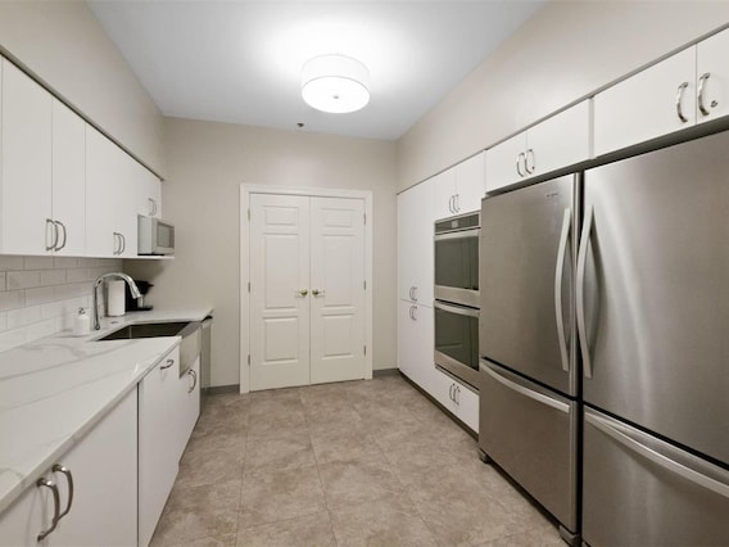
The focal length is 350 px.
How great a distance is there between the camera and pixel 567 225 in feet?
5.09

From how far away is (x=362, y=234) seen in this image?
13.2ft

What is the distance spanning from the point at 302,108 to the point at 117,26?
4.62 feet

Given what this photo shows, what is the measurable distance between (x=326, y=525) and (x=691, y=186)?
83.9 inches

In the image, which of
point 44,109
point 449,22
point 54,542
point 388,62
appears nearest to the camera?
point 54,542

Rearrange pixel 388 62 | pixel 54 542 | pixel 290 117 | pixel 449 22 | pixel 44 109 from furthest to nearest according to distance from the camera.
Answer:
pixel 290 117
pixel 388 62
pixel 449 22
pixel 44 109
pixel 54 542

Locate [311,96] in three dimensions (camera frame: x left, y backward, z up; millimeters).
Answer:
(354, -2409, 1190)

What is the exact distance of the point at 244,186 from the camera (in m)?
3.68

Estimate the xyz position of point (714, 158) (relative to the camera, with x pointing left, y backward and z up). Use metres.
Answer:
(-1.10, -1.06, 0.36)

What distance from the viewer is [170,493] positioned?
2.06 metres

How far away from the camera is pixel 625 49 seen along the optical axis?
142cm

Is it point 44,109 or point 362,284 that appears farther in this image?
point 362,284

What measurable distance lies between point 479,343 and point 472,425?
682 mm

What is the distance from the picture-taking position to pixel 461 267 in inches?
106

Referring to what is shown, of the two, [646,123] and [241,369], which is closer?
[646,123]

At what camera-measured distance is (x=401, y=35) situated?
2171 mm

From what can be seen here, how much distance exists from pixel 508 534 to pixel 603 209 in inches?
62.5

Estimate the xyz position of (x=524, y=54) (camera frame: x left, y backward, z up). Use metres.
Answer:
(-0.94, -2.04, 1.28)

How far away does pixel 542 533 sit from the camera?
5.58 feet

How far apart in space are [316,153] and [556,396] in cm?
324

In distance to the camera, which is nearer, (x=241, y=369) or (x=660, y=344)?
(x=660, y=344)

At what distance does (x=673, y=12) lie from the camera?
1.24 metres

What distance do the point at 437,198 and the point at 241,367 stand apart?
256cm
